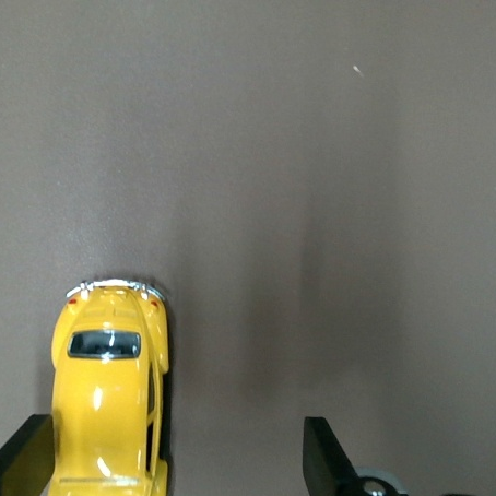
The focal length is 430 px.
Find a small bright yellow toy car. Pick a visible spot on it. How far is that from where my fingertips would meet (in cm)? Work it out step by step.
Where the fingertips would meet: at (179, 427), depth ≈ 16.4 cm
Small bright yellow toy car: at (109, 338), depth ≈ 15.8 cm
Ahead = object depth − fingertip depth = 15.8 − 16.4 = -0.6 cm
Right of the fingertips ≈ -2.6 cm
Down from the fingertips ≈ -3.6 cm
Total distance = √(ahead² + right² + down²) = √((-0.6)² + (-2.6)² + (-3.6)²) = 4.5 cm
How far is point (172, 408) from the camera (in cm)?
18.9
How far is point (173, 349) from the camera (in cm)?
18.9
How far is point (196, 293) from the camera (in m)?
0.190
